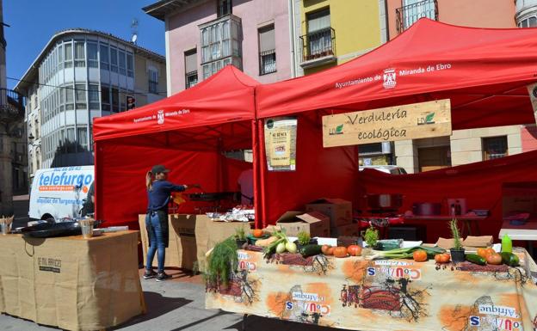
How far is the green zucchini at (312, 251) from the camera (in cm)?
364.8
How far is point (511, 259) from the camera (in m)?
2.969
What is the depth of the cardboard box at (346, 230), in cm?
551.6
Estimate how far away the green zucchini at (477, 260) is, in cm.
306.4
